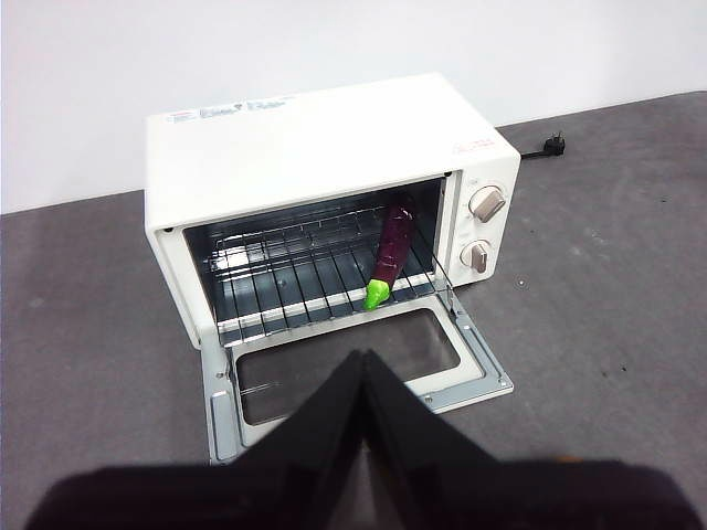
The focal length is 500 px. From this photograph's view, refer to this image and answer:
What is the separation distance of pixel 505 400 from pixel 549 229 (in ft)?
0.990

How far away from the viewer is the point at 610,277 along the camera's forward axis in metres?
0.654

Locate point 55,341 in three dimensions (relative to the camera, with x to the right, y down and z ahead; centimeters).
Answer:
(-36.5, 9.1, 60.1)

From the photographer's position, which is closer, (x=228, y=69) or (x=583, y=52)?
(x=228, y=69)

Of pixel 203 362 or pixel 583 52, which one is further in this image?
pixel 583 52

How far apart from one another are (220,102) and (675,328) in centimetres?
69.2

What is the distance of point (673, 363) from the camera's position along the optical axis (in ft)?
1.831

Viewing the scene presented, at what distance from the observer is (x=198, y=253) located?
0.509 m

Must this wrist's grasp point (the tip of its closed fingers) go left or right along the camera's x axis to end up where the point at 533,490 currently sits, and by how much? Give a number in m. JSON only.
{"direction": "right", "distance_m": 0.017}

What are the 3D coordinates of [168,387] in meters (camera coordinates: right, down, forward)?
(-0.212, 0.133, 0.552)

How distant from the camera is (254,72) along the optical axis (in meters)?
0.751

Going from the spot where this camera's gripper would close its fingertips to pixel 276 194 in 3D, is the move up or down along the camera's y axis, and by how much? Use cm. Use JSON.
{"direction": "up", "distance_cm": 9.3}

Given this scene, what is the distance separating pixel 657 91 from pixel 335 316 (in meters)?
0.857

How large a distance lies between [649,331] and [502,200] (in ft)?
0.840

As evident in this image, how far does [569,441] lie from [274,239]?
16.29 inches

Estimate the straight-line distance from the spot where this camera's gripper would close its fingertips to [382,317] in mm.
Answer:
445

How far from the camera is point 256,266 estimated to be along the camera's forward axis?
637mm

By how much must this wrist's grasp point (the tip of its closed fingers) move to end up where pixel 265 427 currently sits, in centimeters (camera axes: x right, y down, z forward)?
(-9.1, 12.2, 34.6)

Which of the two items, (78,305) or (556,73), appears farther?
(556,73)

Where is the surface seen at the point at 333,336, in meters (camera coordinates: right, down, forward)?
(-0.034, 0.084, 0.595)

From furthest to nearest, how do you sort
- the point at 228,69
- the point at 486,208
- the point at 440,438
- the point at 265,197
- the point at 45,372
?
the point at 228,69
the point at 45,372
the point at 486,208
the point at 265,197
the point at 440,438

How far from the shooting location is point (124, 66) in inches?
27.35

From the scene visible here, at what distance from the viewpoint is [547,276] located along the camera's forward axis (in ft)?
2.160

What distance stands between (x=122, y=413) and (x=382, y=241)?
33.0 centimetres

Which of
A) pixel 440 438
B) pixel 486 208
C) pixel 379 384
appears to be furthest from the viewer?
pixel 486 208

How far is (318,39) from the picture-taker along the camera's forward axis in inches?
29.32

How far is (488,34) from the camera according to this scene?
0.816 meters
